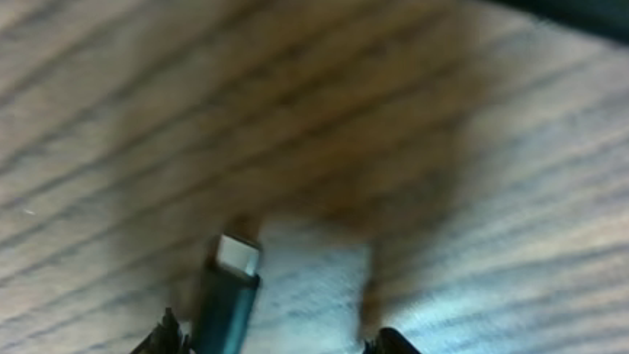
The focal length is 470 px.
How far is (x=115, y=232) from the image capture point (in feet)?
0.319

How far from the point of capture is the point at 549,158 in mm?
90

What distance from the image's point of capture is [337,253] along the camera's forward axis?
0.098 metres

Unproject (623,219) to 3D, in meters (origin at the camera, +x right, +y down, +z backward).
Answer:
(0.060, 0.008, -0.094)

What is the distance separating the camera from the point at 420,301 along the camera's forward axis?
0.101 metres

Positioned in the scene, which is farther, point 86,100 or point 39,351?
point 39,351

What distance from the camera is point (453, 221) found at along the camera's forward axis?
0.310 ft

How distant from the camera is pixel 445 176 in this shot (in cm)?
9.1

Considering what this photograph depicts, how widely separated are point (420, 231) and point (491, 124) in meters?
0.025

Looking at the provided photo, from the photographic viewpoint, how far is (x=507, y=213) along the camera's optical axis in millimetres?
94

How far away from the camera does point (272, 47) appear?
0.275 feet

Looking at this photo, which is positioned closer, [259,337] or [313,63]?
[313,63]

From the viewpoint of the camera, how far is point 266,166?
9.1 cm

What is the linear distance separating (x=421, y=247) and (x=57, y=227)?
0.251 ft

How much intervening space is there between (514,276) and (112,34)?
0.092 metres

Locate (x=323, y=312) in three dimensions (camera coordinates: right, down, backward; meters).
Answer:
(0.002, 0.030, -0.103)

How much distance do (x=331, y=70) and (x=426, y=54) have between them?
17 mm

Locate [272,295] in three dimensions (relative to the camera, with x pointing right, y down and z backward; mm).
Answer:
(-9, 26, -101)

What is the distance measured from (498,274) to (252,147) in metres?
0.057

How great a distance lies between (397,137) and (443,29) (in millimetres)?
20
